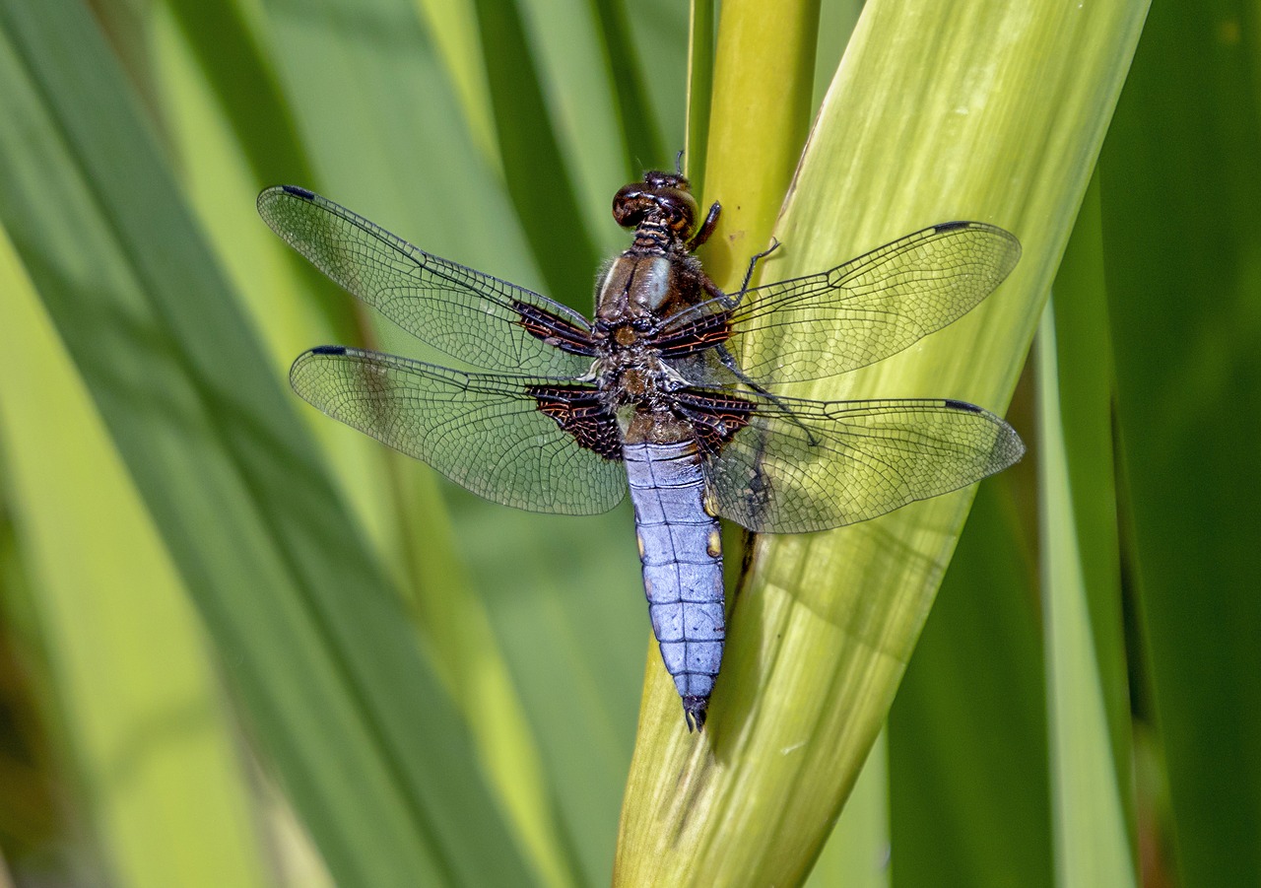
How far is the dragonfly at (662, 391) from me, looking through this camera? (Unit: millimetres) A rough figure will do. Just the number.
121
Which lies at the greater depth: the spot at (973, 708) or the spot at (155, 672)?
spot at (155, 672)
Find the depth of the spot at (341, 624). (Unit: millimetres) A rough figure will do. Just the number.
94
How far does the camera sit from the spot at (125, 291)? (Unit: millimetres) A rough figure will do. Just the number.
93
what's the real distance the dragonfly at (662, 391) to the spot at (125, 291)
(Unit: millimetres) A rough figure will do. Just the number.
49
